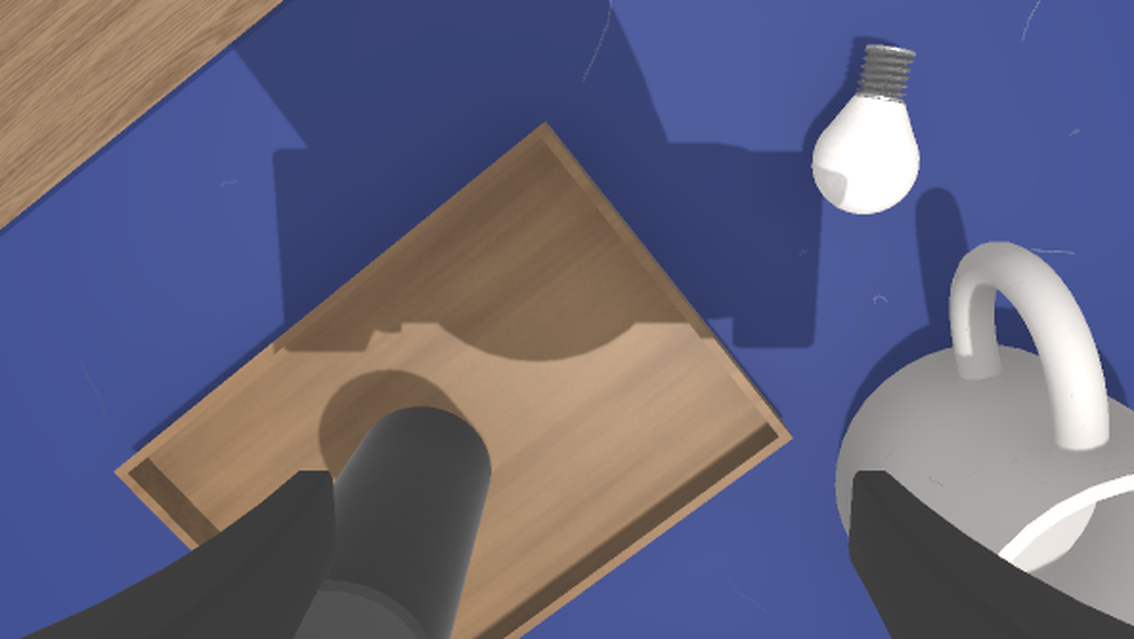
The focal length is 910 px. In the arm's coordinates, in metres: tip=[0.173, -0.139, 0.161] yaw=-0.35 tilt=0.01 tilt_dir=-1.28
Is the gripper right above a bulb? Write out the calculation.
Bulb: pixel (871, 140)
Where the gripper would land: (592, 346)
Gap right in the picture: about 0.063 m
Gap up in the picture: about 0.054 m
Picture right, in the arm's axes = (cos(yaw), sin(yaw)) = (cos(-0.35), sin(-0.35)) = (0.939, -0.343)
Picture up, in the arm's axes = (-sin(yaw), cos(yaw)) = (0.343, 0.939)
Move = gap right * picture right + gap up * picture up = 0.063 * (0.939, -0.343) + 0.054 * (0.343, 0.939) = (0.078, 0.029) m
Goal = tip + move = (0.173, -0.139) + (0.078, 0.029) = (0.251, -0.110) m
Distance to move = sqrt(0.078^2 + 0.029^2) = 0.083 m
Lined up (within 0.02 m)? 0.083 >= 0.02, so no
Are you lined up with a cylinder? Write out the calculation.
Cylinder: pixel (402, 530)
Where the gripper would land: (592, 346)
Gap right in the picture: about -0.036 m
Gap up in the picture: about -0.018 m
Picture right, in the arm's axes = (cos(yaw), sin(yaw)) = (cos(-0.35), sin(-0.35)) = (0.939, -0.343)
Picture up, in the arm's axes = (-sin(yaw), cos(yaw)) = (0.343, 0.939)
Move = gap right * picture right + gap up * picture up = -0.036 * (0.939, -0.343) + (-0.018) * (0.343, 0.939) = (-0.040, -0.005) m
Goal = tip + move = (0.173, -0.139) + (-0.040, -0.005) = (0.133, -0.144) m
Distance to move = sqrt((-0.040)^2 + (-0.005)^2) = 0.040 m
Lined up (within 0.02 m)? 0.040 >= 0.02, so no
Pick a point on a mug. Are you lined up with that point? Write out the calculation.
Mug: pixel (1039, 475)
Where the gripper would land: (592, 346)
Gap right in the picture: about 0.085 m
Gap up in the picture: about -0.005 m
Picture right, in the arm's axes = (cos(yaw), sin(yaw)) = (cos(-0.35), sin(-0.35)) = (0.939, -0.343)
Picture up, in the arm's axes = (-sin(yaw), cos(yaw)) = (0.343, 0.939)
Move = gap right * picture right + gap up * picture up = 0.085 * (0.939, -0.343) + (-0.005) * (0.343, 0.939) = (0.078, -0.034) m
Goal = tip + move = (0.173, -0.139) + (0.078, -0.034) = (0.251, -0.173) m
Distance to move = sqrt(0.078^2 + (-0.034)^2) = 0.085 m
Lined up (within 0.02 m)? 0.085 >= 0.02, so no
